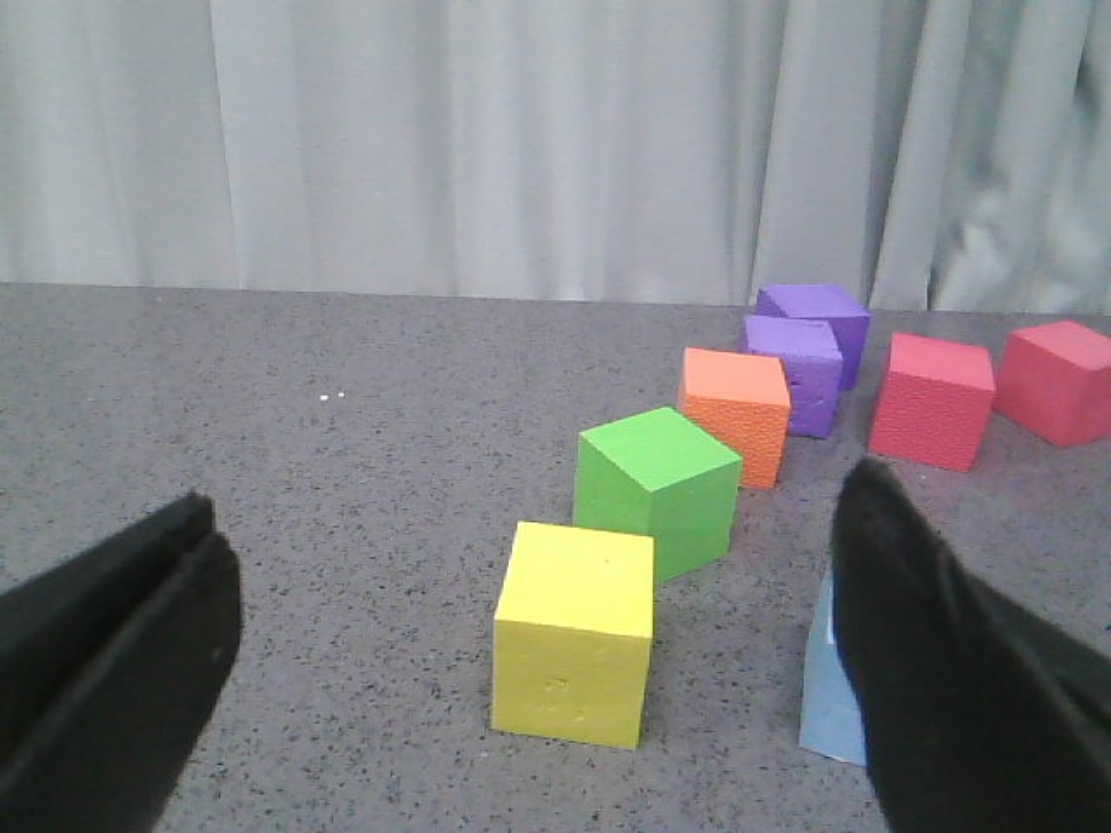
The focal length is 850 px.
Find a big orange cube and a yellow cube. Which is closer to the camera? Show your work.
Big orange cube: pixel (735, 394), depth ≈ 48.9 cm
Yellow cube: pixel (573, 620), depth ≈ 32.3 cm
Comparison: 32.3 < 48.9
Closer: yellow cube
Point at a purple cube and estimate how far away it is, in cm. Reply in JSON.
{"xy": [820, 302], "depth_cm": 61.8}
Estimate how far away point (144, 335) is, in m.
0.652
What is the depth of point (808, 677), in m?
0.369
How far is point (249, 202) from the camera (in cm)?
70.6
